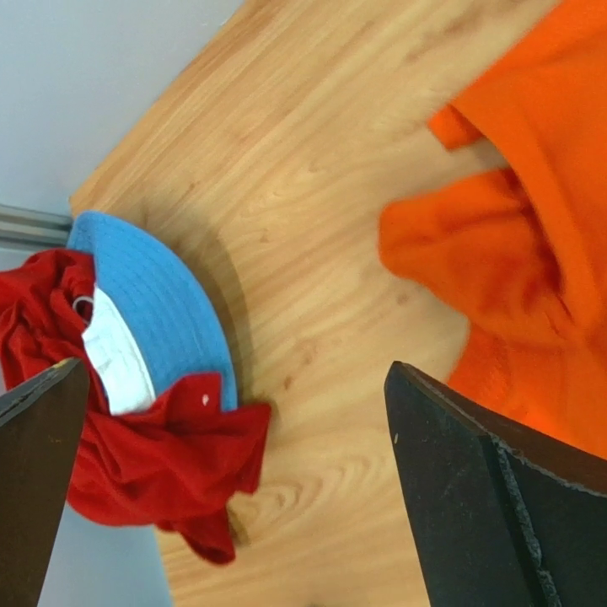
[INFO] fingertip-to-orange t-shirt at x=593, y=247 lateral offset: Right: 16.0 centimeters
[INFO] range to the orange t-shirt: 24.6 centimeters
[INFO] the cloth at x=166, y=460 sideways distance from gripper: Left: 4.4 centimeters
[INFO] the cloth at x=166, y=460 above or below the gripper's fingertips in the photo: Below
